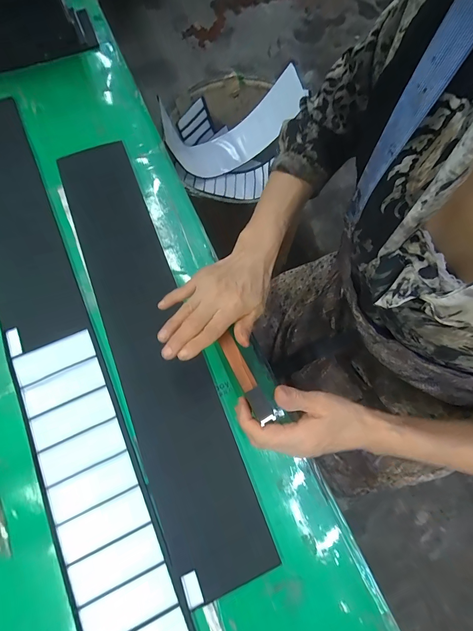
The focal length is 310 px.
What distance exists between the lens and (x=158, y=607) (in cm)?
29.1

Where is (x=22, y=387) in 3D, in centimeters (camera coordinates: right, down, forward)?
(-24.2, 8.1, 34.6)

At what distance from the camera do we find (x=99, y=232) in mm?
472

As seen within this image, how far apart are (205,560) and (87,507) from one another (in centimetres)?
13.0

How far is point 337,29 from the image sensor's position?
1.535 m

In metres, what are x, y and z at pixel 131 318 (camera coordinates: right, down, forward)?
(-0.188, 0.005, 0.548)

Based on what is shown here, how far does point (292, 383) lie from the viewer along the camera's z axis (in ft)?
1.465

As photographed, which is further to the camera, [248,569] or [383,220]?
[248,569]

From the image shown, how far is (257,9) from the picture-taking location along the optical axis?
1571 mm

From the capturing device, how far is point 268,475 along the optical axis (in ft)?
1.079

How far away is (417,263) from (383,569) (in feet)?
3.399

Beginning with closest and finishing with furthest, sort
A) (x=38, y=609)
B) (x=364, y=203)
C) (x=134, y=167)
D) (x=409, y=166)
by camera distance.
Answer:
(x=409, y=166), (x=364, y=203), (x=38, y=609), (x=134, y=167)

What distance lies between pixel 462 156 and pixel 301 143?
8.12 inches

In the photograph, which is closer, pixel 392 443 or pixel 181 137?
pixel 392 443

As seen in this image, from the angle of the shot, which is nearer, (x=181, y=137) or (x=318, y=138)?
(x=318, y=138)

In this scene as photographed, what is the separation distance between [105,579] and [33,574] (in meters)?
0.073

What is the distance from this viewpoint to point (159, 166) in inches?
17.62

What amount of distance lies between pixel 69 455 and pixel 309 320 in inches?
13.44

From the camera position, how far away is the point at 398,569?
2.846ft

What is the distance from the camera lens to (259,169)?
841 mm

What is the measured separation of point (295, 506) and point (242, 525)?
0.059 m

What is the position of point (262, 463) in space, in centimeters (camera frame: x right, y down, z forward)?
(2.8, 16.0, 33.2)

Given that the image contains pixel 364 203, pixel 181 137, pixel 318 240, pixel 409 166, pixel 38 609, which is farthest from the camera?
pixel 318 240
